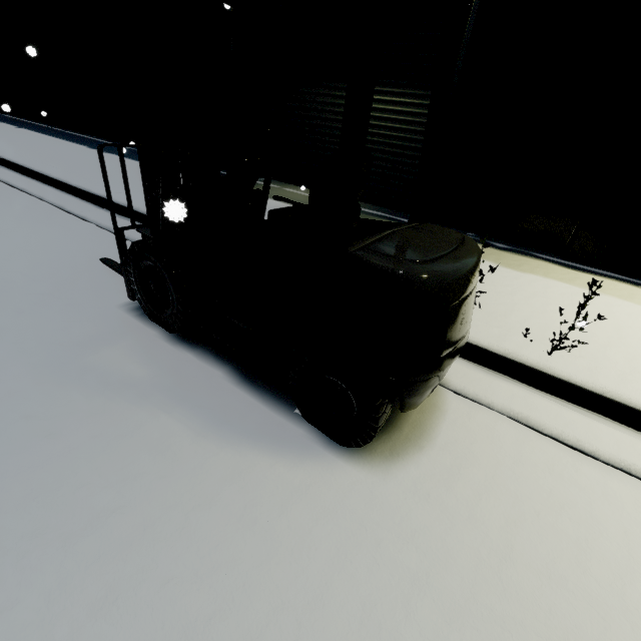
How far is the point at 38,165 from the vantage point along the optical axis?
592 cm

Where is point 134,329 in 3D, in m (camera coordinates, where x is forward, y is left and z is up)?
(2.61, 1.51, -0.07)

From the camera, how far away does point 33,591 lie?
119cm

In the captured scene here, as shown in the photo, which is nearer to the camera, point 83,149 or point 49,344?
point 49,344

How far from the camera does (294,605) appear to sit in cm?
125

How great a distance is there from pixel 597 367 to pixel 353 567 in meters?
2.34

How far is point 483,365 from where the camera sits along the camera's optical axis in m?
2.65

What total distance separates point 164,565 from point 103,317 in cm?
208

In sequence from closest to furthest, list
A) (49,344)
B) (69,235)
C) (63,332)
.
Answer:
1. (49,344)
2. (63,332)
3. (69,235)

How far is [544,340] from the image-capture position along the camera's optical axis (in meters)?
2.77

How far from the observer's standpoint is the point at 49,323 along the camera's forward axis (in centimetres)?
252

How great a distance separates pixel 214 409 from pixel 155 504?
612mm

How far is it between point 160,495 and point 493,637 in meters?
1.52

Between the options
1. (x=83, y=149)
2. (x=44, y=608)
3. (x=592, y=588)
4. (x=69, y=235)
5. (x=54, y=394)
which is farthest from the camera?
(x=83, y=149)

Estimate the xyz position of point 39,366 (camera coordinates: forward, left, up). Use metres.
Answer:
(2.13, 1.87, -0.30)

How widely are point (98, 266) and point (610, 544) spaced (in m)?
4.60

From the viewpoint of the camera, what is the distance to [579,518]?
1.71 metres

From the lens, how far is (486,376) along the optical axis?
2547 mm

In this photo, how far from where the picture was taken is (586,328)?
3070 millimetres

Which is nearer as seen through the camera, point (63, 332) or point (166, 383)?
point (166, 383)

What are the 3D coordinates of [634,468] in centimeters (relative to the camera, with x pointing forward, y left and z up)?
(197, -193, -91)

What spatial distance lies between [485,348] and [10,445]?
3.10m

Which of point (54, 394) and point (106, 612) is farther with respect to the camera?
point (54, 394)
